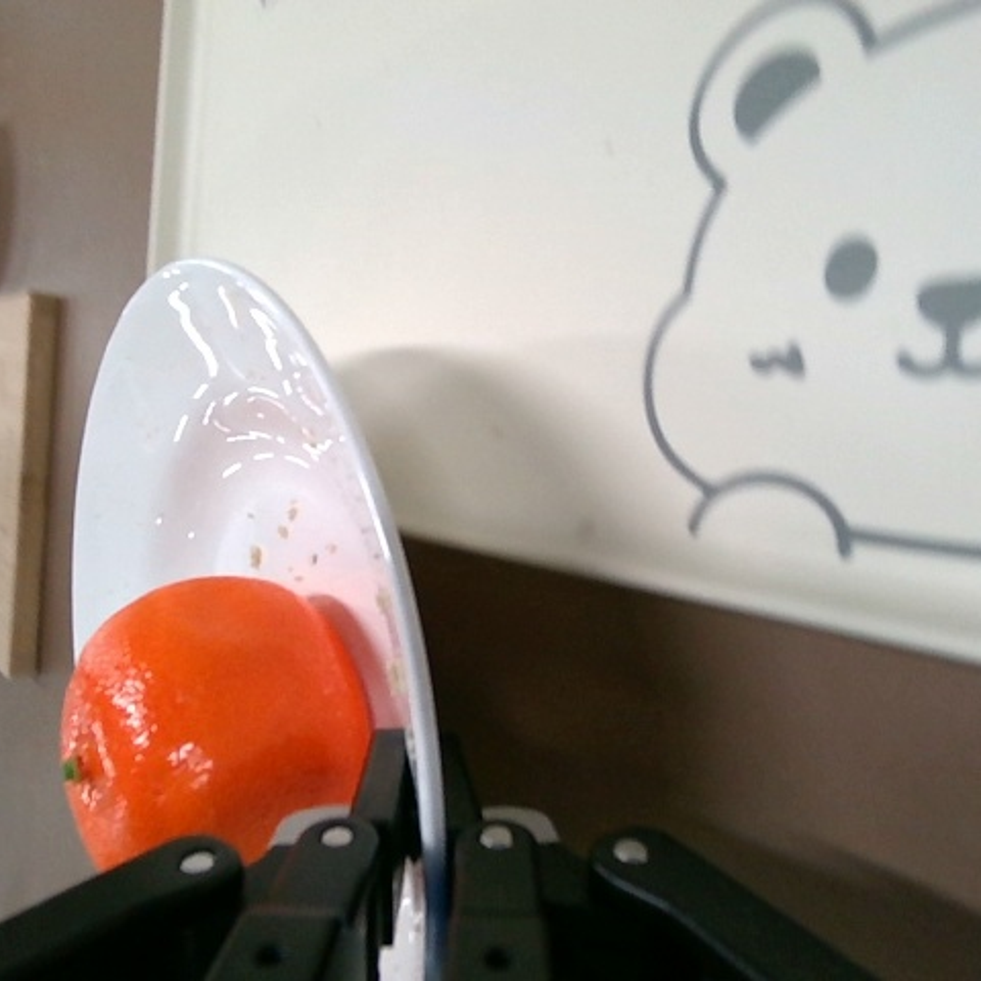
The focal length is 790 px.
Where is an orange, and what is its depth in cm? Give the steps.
Location: (217, 710)
Opposite edges: (63, 726), (369, 713)
Apparent size = √((369 − 63)² + (726 − 713)²) = 306 px
True size ≈ 7.0 cm
Depth = focal length × true size / apparent size = 790 × 7.0 / 306 = 18.1 cm
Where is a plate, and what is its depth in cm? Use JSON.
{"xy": [225, 464], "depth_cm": 24.2}
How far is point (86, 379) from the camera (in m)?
0.437
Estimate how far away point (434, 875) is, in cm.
11.4
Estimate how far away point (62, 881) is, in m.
0.452
